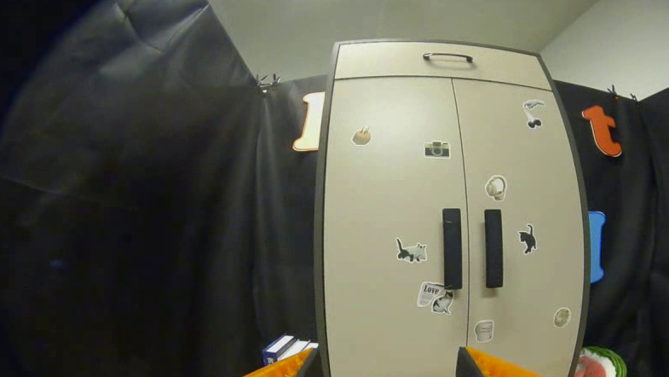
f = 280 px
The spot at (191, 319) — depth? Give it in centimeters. Approximately 56.4 centimeters.
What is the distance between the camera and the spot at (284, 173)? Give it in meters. 0.965 meters.
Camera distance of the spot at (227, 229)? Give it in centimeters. The camera is 80.6 centimeters from the spot at (227, 229).
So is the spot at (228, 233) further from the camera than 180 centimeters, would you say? no
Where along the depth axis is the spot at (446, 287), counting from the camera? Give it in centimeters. Maybe 35.1 centimeters.
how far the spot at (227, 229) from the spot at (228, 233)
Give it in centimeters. The distance is about 1.6 centimeters.
